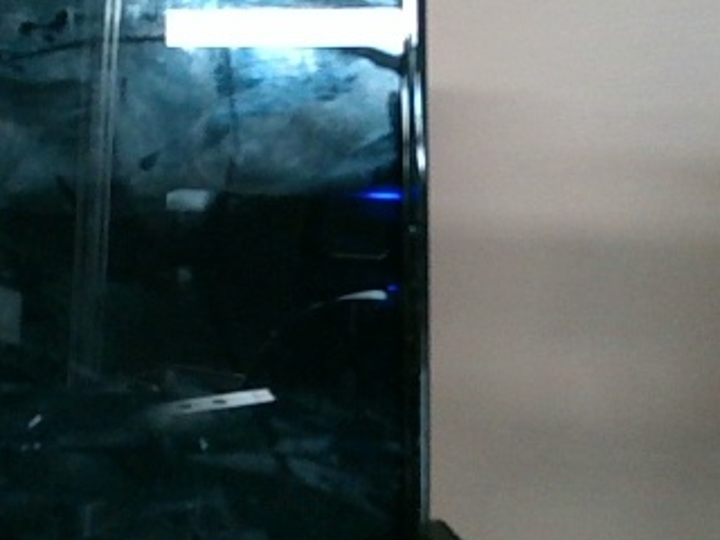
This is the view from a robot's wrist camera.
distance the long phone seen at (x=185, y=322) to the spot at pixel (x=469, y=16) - 14.8 cm.
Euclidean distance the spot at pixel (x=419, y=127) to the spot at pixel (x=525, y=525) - 18.2 cm.
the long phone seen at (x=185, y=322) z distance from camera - 13.0 cm.
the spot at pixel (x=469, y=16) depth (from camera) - 24.2 cm.
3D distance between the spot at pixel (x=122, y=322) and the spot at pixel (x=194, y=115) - 3.3 cm.
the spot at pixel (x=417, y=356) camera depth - 13.2 cm.
